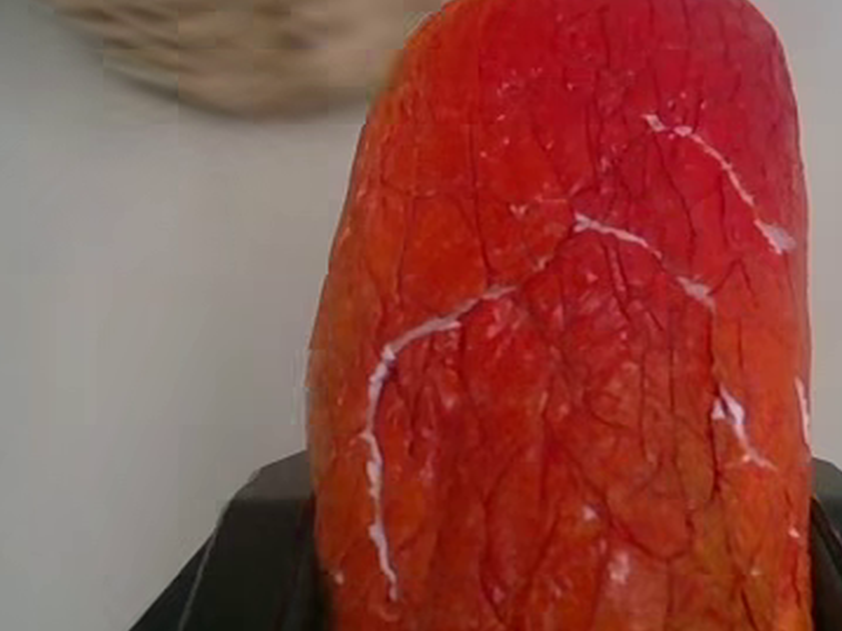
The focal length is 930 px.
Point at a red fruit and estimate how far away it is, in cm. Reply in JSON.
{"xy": [564, 467], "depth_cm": 6.1}
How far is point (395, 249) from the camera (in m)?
0.070
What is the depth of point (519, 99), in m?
0.073
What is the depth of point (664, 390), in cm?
6.3
